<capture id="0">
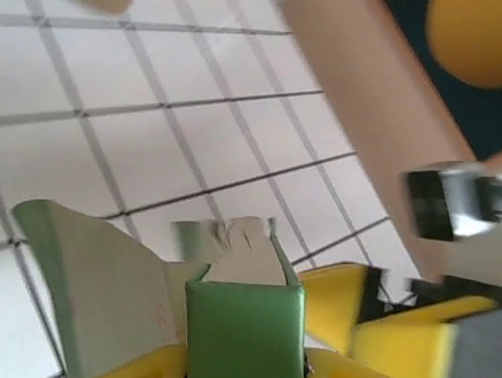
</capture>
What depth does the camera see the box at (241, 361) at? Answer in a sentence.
The camera's distance to the box at (241, 361) comes out to 3 inches.
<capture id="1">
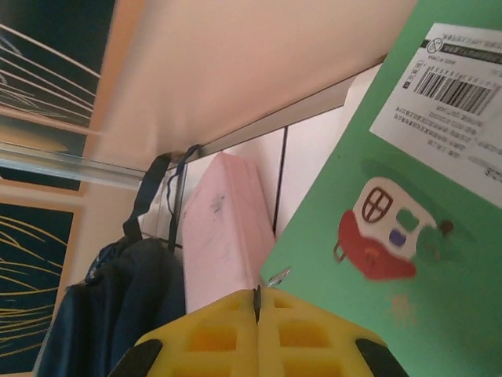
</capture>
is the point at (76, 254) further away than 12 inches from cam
yes
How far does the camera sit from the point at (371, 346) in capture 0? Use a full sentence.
The distance between the lens and the point at (371, 346) in capture 0 is 9 inches.
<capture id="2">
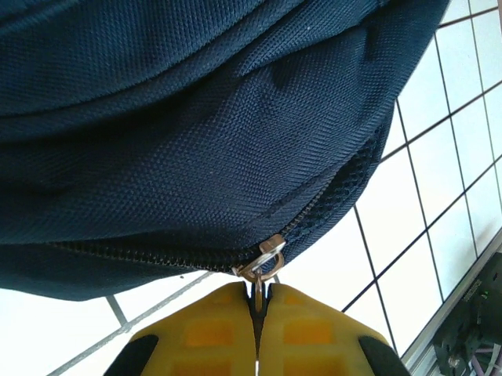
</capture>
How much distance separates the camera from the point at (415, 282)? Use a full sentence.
The distance from the camera to the point at (415, 282) is 13 inches.
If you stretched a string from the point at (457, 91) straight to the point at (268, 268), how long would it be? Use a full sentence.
The distance separating the point at (457, 91) and the point at (268, 268) is roughly 16 inches.
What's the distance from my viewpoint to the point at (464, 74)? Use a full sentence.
The point at (464, 74) lies at roughly 15 inches from the camera.
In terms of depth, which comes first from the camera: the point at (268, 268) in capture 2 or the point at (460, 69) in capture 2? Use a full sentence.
Of the point at (268, 268) in capture 2 and the point at (460, 69) in capture 2, the lower depth value goes to the point at (268, 268) in capture 2.
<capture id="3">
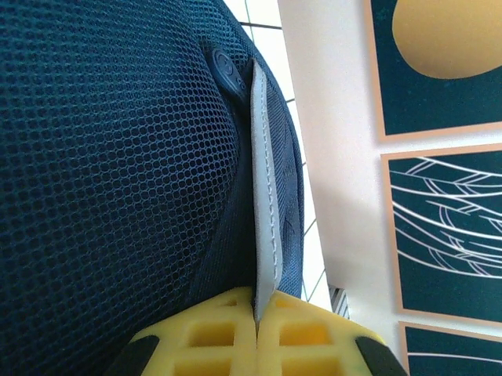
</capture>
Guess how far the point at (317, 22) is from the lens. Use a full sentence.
Along the camera's viewing axis, the point at (317, 22) is 19 inches out.
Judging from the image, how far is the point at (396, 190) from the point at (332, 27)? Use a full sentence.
The distance from the point at (396, 190) to the point at (332, 27) is 11 inches.
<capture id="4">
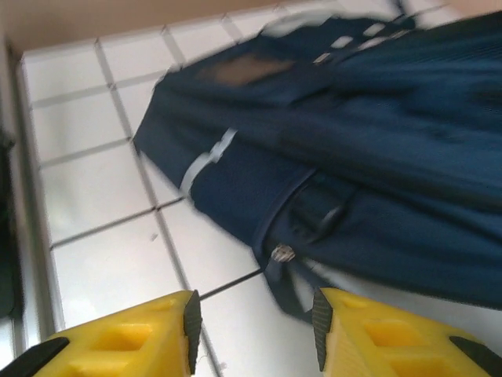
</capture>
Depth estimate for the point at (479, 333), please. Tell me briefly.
The depth of the point at (479, 333) is 10 inches.
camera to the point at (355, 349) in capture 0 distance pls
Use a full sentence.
The photo places the point at (355, 349) in capture 0 at a depth of 9 inches.
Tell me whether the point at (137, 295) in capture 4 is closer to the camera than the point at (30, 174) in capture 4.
yes
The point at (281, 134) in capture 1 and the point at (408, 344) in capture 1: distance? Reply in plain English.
Straight-line distance, the point at (281, 134) in capture 1 to the point at (408, 344) in capture 1: 6 inches.
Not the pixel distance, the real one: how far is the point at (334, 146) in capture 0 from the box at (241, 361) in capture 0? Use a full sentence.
The 3D distance between the point at (334, 146) in capture 0 and the box at (241, 361) in capture 0 comes to 26 inches.
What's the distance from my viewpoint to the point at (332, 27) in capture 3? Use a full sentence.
Seen from the camera, the point at (332, 27) in capture 3 lies at a depth of 19 inches.
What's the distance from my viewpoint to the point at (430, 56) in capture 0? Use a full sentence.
The range from the camera to the point at (430, 56) in capture 0 is 29 inches.
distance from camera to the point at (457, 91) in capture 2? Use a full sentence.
The point at (457, 91) in capture 2 sits 15 inches from the camera.
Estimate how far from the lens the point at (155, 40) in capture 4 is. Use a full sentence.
From the lens, the point at (155, 40) in capture 4 is about 18 inches away.
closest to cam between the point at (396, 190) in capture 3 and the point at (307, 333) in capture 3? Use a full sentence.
Comparing the point at (396, 190) in capture 3 with the point at (307, 333) in capture 3, the nearer to the camera is the point at (307, 333) in capture 3.
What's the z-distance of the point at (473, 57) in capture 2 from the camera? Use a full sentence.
Along the camera's viewing axis, the point at (473, 57) in capture 2 is 16 inches out.
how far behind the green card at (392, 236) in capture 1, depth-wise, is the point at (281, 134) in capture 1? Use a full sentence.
The additional distance from the camera to the point at (281, 134) in capture 1, beyond the green card at (392, 236) in capture 1, is 4 inches.
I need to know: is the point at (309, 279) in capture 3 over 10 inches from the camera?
yes
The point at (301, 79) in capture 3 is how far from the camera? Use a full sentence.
The photo places the point at (301, 79) in capture 3 at a depth of 21 inches.
